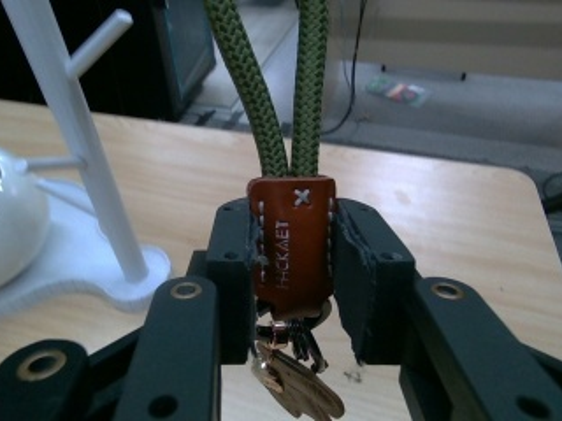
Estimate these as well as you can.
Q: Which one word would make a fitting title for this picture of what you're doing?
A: Grasping
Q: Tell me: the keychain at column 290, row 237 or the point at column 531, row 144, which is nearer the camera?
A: keychain at column 290, row 237
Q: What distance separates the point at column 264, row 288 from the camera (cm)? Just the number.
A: 9.4
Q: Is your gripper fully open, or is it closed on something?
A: Closed on a leather tab
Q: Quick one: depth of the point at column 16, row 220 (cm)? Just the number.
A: 27.2
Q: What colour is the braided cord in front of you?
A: The braided cord is green.
